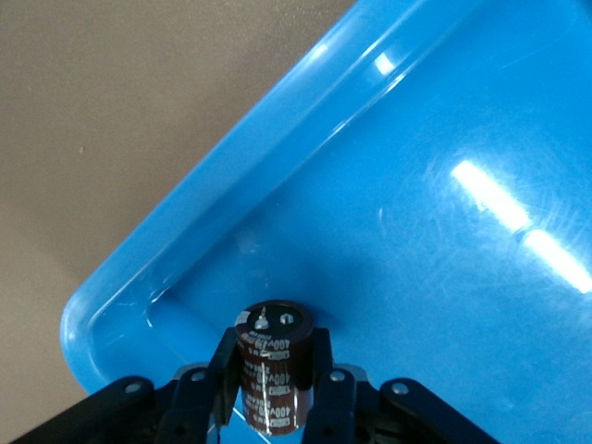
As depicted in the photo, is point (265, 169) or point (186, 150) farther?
point (186, 150)

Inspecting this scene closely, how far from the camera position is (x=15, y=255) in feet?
0.583

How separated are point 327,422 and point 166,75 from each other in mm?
136

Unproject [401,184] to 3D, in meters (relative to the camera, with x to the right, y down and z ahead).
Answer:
(0.040, -0.016, 0.139)

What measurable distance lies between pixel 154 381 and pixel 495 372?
0.154m

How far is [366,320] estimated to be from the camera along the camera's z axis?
157 mm

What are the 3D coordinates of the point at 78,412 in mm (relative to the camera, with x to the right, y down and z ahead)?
(-61, 51, 98)

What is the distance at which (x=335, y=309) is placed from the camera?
15.8cm

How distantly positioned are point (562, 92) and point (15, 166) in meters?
0.227

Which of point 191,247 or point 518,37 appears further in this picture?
point 191,247

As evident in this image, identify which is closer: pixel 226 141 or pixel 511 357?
pixel 226 141

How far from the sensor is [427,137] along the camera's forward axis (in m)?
0.133

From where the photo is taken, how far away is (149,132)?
0.150 meters

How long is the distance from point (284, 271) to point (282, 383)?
4.6 centimetres

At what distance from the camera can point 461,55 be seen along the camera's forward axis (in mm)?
124

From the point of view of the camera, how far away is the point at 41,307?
18.4 centimetres

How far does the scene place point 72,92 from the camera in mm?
150
